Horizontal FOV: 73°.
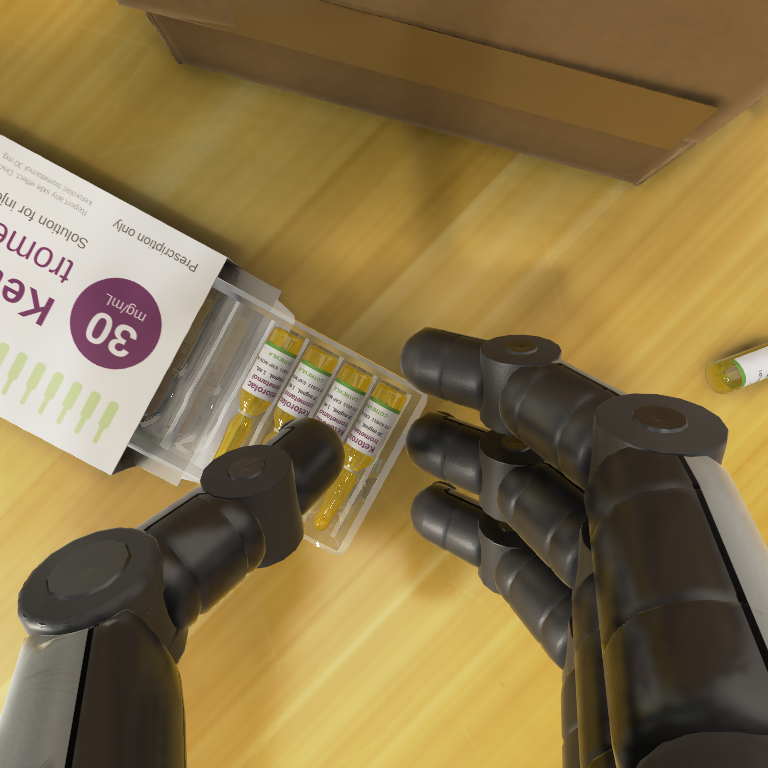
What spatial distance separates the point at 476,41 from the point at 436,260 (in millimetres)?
69

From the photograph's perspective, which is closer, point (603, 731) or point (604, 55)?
point (603, 731)

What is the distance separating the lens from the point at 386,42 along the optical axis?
121mm

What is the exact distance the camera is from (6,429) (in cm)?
17.4

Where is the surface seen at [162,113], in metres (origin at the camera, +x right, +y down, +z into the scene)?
(-0.074, -0.090, 0.172)

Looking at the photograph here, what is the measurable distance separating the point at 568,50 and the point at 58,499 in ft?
0.645

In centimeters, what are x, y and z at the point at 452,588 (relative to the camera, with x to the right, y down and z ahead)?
(2.3, 7.0, 17.6)

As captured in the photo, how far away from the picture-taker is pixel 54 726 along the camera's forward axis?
2.43 inches

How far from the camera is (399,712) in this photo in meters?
0.177

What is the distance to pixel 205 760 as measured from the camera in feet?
0.579

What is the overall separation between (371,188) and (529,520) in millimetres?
122

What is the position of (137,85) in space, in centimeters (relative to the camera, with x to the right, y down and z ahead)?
(-8.2, -9.9, 17.2)

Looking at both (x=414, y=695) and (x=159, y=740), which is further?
(x=414, y=695)

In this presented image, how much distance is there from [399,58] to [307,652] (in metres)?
0.180

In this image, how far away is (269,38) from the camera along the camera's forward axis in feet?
0.426

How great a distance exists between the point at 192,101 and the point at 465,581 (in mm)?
186

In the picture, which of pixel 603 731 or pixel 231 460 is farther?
pixel 231 460

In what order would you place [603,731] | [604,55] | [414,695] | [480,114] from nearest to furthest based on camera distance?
[603,731]
[604,55]
[480,114]
[414,695]

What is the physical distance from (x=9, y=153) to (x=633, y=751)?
201 mm

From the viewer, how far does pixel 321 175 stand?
17.3cm

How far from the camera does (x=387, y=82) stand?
15.1 cm

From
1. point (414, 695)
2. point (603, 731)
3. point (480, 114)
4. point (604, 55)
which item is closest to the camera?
point (603, 731)

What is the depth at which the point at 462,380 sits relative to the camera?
0.354 ft
